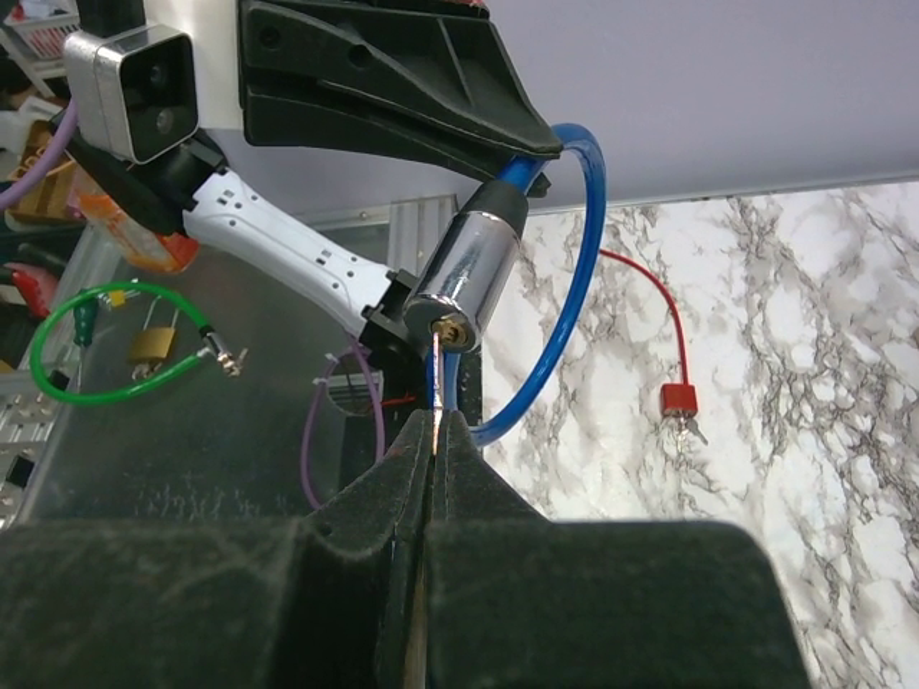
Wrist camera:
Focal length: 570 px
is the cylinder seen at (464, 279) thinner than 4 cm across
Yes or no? Yes.
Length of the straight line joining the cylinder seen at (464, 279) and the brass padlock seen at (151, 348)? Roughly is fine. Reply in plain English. They're about 69 cm apart.
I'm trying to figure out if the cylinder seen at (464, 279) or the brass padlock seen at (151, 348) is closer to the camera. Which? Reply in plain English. The cylinder is nearer the lens.
